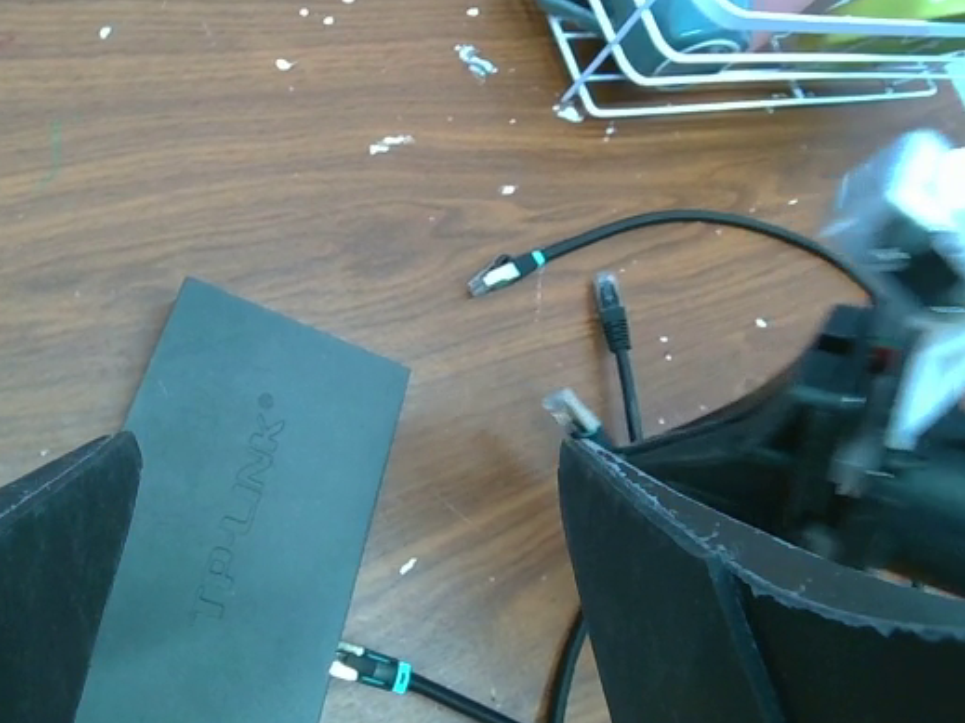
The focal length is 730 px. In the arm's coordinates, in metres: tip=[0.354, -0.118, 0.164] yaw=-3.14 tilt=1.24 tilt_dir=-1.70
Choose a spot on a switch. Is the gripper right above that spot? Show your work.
Switch: at (244, 534)
Spot straight below the gripper: (232, 523)
Error right in the picture ≈ 0.005 m
Error up in the picture ≈ -0.003 m
Picture right, in the arm's axes = (cos(yaw), sin(yaw)) = (cos(-3.14), sin(-3.14)) = (-1.000, -0.002)
Picture up, in the arm's axes = (-sin(yaw), cos(yaw)) = (0.002, -1.000)
Move = error right × picture right + error up × picture up = 0.005 × (-1.000, -0.002) + (-0.003) × (0.002, -1.000) = (-0.005, 0.003) m
Goal = tip + move = (0.354, -0.118) + (-0.005, 0.003) = (0.349, -0.115) m
Distance to move = √((-0.005)² + 0.003²) = 0.006 m
Lined up (within 0.02 m)? 0.006 < 0.02, so yes
